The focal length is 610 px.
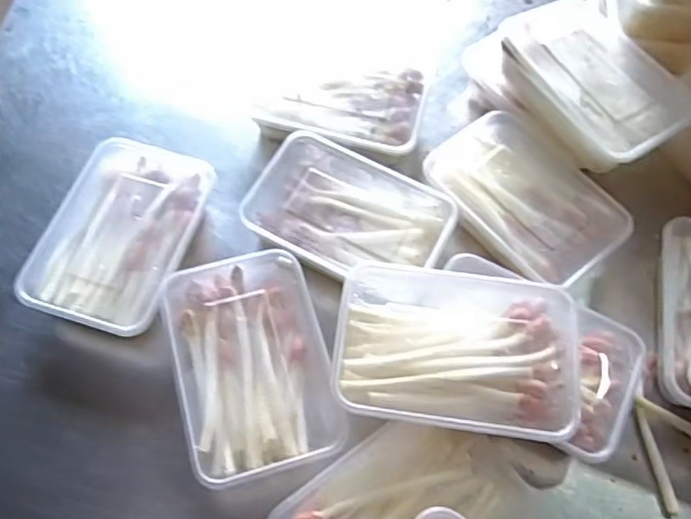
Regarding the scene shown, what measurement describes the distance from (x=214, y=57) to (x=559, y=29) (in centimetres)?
33.7

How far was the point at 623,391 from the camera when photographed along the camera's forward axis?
0.461m

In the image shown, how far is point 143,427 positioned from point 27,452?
86mm

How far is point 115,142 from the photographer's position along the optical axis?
0.534 m

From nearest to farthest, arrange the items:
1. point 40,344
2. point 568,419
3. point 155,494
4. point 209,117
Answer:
point 568,419, point 155,494, point 40,344, point 209,117

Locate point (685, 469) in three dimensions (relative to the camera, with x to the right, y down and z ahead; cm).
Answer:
(26.0, 16.0, 47.2)

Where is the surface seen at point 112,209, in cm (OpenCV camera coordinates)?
(-19.6, -4.2, 51.2)

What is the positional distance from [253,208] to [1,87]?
292 millimetres

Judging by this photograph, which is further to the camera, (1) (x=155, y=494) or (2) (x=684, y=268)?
(2) (x=684, y=268)

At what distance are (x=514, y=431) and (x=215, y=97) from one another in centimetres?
41.8

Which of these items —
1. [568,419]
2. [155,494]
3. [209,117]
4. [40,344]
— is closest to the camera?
[568,419]

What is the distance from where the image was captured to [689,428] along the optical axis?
1.607 feet

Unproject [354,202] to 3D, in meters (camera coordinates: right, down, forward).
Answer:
(0.007, -0.049, 0.521)

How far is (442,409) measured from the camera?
1.364 feet

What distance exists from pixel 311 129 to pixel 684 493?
1.368 feet

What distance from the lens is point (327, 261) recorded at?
1.646ft

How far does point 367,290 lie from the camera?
0.444m

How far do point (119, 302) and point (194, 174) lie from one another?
5.06 inches

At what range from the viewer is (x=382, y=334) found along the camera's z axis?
0.430 meters

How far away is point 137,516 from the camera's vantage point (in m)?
0.439

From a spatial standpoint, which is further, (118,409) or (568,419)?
(118,409)

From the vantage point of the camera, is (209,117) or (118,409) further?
(209,117)

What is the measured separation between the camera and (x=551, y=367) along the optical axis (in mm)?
427
